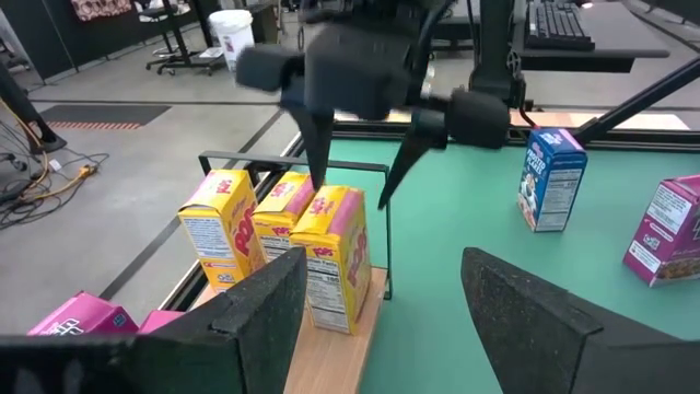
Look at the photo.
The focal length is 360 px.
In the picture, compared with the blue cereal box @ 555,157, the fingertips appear lower.
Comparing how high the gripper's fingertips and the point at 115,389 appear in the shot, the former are higher.
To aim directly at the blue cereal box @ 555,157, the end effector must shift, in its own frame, down.
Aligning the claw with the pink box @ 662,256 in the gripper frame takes 0.32 meters right and 0.13 meters down.
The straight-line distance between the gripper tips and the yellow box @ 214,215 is 0.24 meters.
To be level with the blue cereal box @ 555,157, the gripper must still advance 0.31 meters.
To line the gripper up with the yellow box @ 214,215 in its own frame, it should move 0.13 meters left and 0.06 meters down.
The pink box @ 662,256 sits 0.42 meters from the gripper's fingertips.
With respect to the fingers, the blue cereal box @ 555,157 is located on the right.
